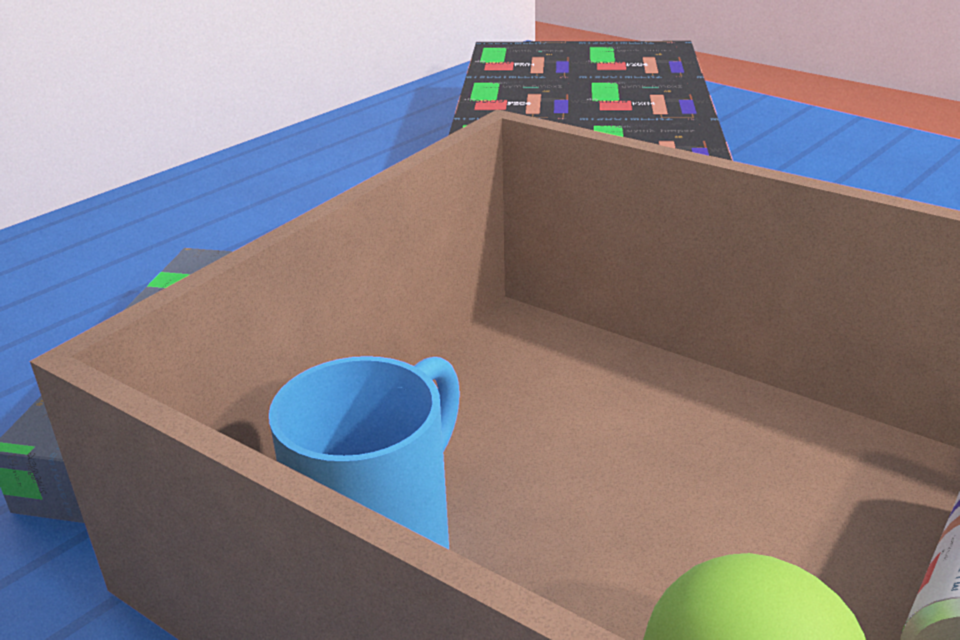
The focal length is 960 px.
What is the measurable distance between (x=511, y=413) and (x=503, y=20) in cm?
65.0

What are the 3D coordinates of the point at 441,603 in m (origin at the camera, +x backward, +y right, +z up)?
(-0.259, -0.010, -0.077)

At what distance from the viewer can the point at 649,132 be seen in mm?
685

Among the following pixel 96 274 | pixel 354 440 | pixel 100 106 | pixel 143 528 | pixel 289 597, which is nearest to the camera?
pixel 289 597

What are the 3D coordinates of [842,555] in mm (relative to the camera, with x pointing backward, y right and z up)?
(-413, 156, -101)

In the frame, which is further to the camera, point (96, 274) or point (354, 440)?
point (96, 274)

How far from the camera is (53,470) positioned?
0.430 metres

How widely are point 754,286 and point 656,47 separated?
1.391ft

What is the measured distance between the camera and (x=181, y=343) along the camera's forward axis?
39.1 cm

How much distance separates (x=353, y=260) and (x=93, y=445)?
0.528 feet

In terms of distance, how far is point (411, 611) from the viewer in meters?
0.271

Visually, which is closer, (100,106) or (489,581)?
(489,581)

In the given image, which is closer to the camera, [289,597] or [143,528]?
[289,597]

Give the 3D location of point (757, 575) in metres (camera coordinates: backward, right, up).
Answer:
(-0.309, 0.089, -0.082)

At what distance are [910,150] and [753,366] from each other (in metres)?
0.374

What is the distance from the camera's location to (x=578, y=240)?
548 mm

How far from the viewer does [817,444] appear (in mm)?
475

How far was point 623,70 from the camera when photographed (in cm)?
80.3

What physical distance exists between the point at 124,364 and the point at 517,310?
0.271 metres

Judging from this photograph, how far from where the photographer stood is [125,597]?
1.321ft

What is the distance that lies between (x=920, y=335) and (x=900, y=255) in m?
0.042

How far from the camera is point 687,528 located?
1.408ft

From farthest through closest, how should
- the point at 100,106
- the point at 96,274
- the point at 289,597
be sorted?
the point at 100,106 > the point at 96,274 > the point at 289,597
